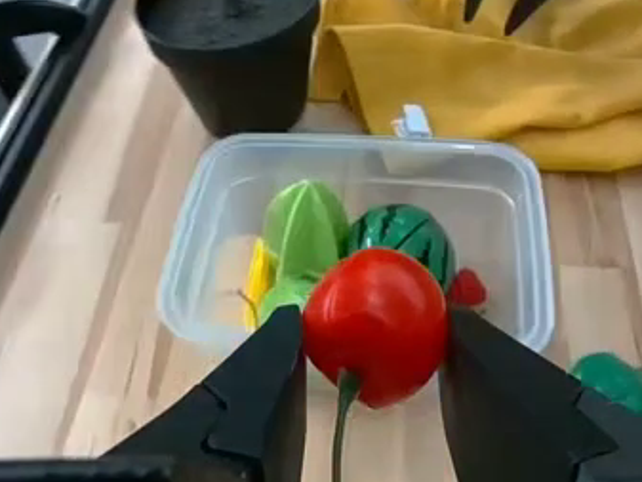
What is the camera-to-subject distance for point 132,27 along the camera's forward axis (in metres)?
0.533

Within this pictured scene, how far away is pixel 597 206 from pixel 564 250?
42 millimetres

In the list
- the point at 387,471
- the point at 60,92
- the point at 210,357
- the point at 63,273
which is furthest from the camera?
the point at 60,92

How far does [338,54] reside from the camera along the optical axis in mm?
446

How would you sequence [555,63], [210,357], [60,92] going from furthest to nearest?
[60,92] > [555,63] > [210,357]

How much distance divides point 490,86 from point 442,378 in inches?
14.45

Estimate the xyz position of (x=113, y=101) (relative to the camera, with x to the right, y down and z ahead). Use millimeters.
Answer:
(-163, -109, 482)

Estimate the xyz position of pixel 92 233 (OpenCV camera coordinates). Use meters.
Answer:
(-0.151, -0.005, 0.407)

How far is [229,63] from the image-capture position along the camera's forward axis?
364 mm

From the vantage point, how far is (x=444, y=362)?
0.097 meters

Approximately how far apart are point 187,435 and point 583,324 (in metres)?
0.322

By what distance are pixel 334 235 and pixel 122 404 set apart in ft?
0.487

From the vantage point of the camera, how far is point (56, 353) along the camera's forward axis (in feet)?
1.176

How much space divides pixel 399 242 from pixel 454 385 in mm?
218

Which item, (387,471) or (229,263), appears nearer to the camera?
(387,471)

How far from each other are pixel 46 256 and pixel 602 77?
1.291ft

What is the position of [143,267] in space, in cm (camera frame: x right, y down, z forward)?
(-11.1, 1.7, 38.9)

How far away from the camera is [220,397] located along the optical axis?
7.1cm

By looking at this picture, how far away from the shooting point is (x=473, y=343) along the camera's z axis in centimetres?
9.0

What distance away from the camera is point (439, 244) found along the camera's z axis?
31.4cm

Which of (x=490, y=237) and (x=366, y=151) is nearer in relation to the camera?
(x=366, y=151)

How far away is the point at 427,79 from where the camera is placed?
431 millimetres

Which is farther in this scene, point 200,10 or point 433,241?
point 200,10
